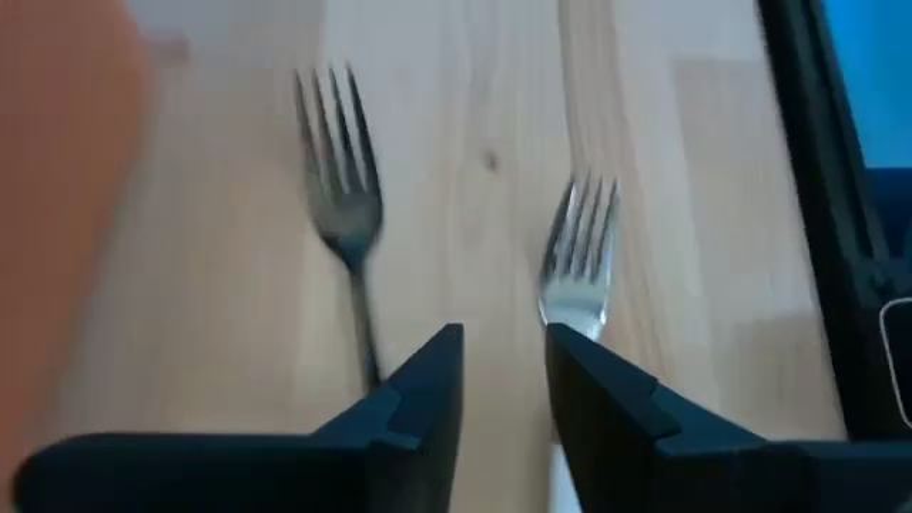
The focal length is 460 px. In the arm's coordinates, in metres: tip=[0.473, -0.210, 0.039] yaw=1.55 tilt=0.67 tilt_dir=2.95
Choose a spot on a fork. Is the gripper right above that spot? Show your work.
Fork: at (339, 183)
Spot straight below the gripper: (476, 358)
Gap right in the picture ≈ -0.047 m
Gap up in the picture ≈ 0.058 m
Picture right, in the arm's axes = (cos(yaw), sin(yaw)) = (cos(1.55), sin(1.55)) = (0.021, 1.000)
Picture up, in the arm's axes = (-sin(yaw), cos(yaw)) = (-1.000, 0.021)
Move = gap right × picture right + gap up × picture up = -0.047 × (0.021, 1.000) + 0.058 × (-1.000, 0.021) = (-0.059, -0.046) m
Goal = tip + move = (0.473, -0.210) + (-0.059, -0.046) = (0.414, -0.256) m
Distance to move = √((-0.059)² + (-0.046)²) = 0.075 m
Lined up (within 0.02 m)? 0.075 ≥ 0.02, so no
